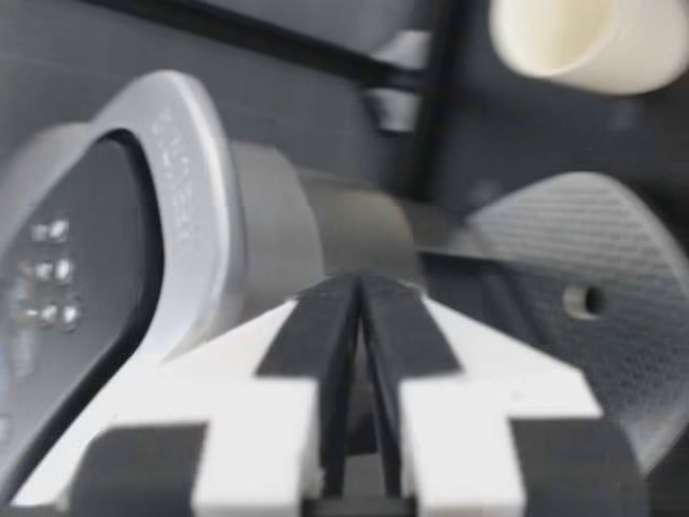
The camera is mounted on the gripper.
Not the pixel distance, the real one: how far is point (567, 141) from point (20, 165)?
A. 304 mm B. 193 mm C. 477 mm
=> A.
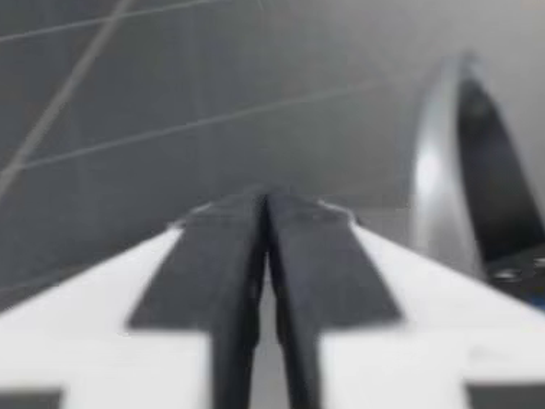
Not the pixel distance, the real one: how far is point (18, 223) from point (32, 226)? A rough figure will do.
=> 6 mm
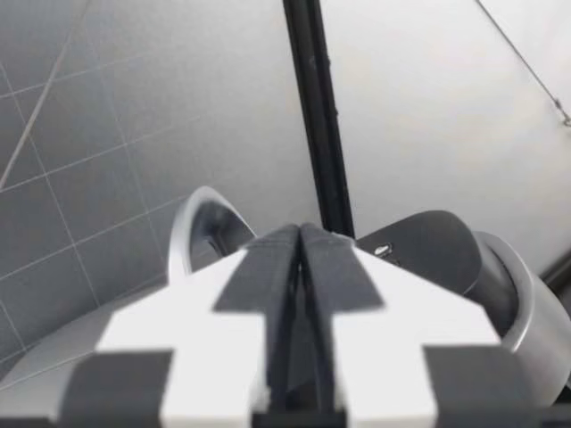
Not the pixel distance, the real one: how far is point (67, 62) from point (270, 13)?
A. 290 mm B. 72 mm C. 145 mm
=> C.
